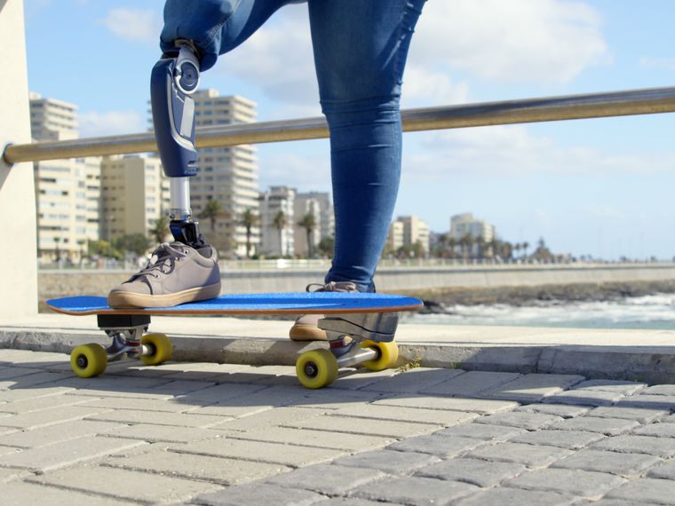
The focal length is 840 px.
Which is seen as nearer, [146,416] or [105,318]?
[146,416]

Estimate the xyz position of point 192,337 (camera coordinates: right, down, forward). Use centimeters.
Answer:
(-57, 33, 332)

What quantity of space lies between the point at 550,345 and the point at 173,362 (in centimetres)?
144

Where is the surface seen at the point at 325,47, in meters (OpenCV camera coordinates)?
(-0.04, -0.73, 3.00)

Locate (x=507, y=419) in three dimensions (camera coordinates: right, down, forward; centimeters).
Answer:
(41, 40, 205)

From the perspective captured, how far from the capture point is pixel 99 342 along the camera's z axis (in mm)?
3462

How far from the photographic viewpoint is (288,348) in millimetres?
2994

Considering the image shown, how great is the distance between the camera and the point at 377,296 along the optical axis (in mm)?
2559

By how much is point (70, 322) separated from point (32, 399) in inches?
77.8

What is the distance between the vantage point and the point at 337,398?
2418mm

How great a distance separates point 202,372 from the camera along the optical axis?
2.99 metres

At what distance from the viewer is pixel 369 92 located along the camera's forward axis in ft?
9.75

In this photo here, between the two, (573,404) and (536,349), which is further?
(536,349)

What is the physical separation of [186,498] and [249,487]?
0.37 ft

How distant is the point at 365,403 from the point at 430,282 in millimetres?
73506

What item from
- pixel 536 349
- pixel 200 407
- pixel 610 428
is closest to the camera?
pixel 610 428

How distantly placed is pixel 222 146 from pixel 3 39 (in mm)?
1831

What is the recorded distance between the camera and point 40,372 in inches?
121

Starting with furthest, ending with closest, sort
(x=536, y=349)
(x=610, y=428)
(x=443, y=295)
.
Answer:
1. (x=443, y=295)
2. (x=536, y=349)
3. (x=610, y=428)

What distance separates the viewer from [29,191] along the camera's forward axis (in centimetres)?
523

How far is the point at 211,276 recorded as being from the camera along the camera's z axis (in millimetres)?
2763

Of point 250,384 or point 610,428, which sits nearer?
point 610,428

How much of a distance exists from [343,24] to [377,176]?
54 cm
